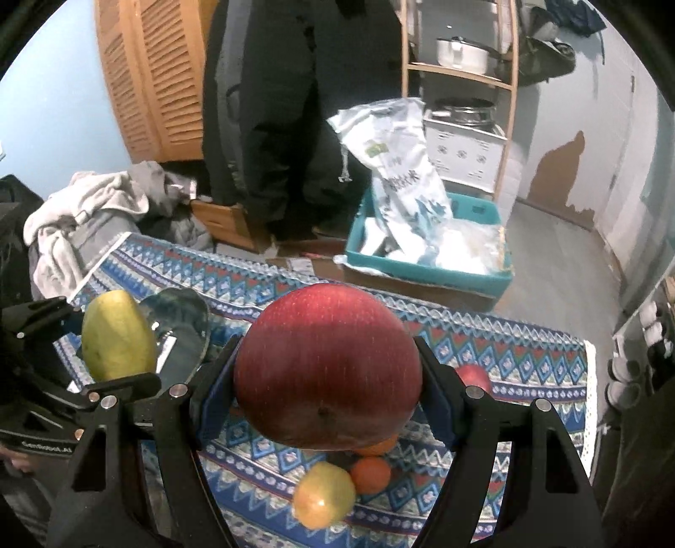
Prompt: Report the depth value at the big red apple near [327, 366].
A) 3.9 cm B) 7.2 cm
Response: B

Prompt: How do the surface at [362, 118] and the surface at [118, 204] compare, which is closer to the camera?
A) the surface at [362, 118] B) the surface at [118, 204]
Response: A

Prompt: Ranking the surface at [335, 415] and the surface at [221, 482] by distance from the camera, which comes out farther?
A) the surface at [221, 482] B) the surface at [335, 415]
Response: A

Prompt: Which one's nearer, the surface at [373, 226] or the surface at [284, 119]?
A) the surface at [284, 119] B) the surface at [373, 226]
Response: A

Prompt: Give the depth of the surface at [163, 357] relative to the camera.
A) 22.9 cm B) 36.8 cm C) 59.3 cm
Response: B

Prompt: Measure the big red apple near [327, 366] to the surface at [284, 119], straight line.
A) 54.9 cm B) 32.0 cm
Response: A

